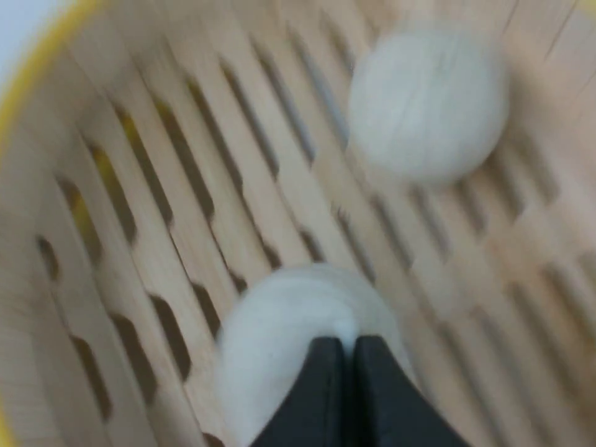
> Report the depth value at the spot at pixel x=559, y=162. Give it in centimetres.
Approximately 19 centimetres
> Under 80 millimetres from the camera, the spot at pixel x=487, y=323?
No
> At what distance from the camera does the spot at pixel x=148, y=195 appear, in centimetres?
Approximately 20 centimetres
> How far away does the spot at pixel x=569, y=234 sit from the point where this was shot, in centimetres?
Approximately 18 centimetres
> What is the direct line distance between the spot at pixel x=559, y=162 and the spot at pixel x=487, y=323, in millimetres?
Approximately 60 millimetres
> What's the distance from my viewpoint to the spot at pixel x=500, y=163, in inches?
Approximately 7 inches
